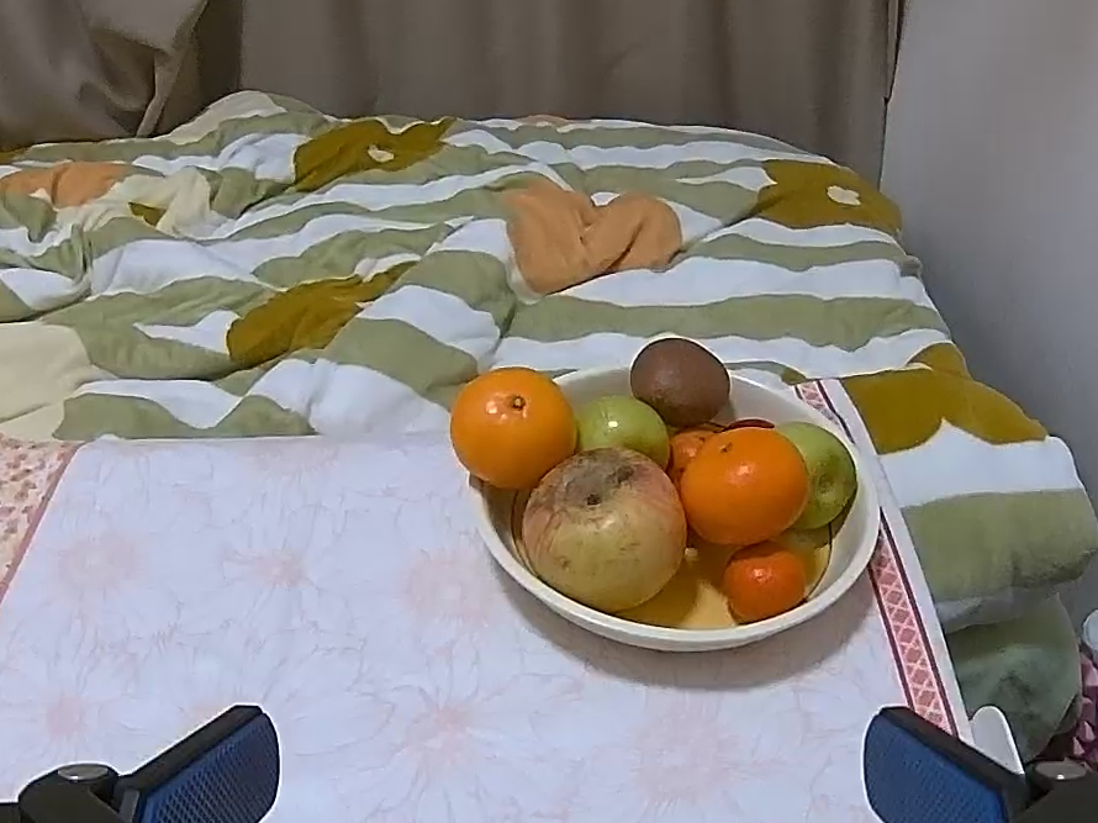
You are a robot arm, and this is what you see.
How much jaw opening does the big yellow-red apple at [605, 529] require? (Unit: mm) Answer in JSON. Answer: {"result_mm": 69}
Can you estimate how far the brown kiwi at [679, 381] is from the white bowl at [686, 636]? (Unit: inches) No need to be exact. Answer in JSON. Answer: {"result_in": 6}
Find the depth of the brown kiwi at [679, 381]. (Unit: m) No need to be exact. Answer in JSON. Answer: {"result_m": 0.47}
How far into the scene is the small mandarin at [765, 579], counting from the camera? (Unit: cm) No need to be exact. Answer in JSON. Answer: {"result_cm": 40}
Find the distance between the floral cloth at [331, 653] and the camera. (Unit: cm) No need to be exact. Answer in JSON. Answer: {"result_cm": 41}
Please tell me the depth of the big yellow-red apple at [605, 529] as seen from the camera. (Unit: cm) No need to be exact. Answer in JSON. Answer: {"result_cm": 38}
